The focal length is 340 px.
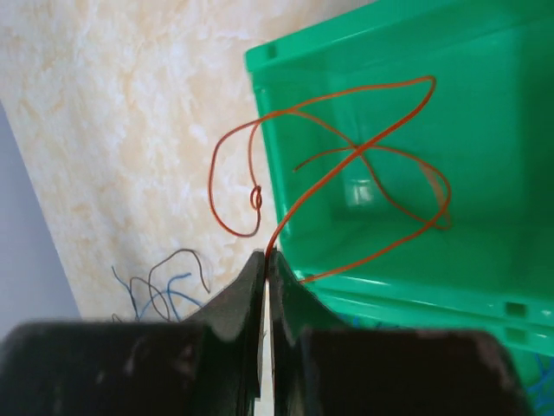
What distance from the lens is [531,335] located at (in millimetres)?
120

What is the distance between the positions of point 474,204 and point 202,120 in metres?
0.225

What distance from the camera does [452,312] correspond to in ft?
0.448

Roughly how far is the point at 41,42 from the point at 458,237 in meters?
0.529

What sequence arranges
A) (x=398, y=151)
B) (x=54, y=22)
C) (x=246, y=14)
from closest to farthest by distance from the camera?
1. (x=398, y=151)
2. (x=246, y=14)
3. (x=54, y=22)

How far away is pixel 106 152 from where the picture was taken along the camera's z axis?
41.3cm

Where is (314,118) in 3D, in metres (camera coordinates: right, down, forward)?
(0.025, -0.060, 0.221)

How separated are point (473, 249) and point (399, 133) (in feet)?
0.261

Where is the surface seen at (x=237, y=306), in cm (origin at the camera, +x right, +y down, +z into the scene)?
(-1.0, 2.4, 8.6)

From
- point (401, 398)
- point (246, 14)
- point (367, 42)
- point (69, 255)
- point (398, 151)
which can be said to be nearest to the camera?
point (401, 398)

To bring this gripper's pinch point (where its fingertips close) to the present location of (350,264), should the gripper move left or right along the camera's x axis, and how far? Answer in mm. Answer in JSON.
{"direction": "right", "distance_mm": 42}

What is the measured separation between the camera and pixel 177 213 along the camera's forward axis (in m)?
0.362

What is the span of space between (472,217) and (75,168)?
1.602ft

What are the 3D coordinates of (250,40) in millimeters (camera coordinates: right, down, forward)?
(-20, -127, 251)

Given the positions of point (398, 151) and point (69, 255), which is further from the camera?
point (69, 255)

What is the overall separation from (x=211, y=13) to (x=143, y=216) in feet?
0.786

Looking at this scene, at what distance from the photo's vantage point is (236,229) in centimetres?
31.6

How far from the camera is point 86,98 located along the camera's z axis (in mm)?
407

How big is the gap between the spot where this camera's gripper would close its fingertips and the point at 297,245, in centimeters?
6.9

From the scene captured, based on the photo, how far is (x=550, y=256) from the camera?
0.473 feet

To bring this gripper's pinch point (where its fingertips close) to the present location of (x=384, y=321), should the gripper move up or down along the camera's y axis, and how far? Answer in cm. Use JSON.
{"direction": "down", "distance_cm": 3.1}

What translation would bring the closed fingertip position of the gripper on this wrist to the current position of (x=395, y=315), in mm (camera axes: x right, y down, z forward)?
(57, 27, 3)

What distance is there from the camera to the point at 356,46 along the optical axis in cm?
14.6

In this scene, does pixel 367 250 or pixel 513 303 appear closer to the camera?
pixel 513 303

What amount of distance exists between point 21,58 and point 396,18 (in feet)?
1.852

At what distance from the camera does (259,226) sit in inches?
11.70

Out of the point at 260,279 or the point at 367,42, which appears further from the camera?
the point at 367,42
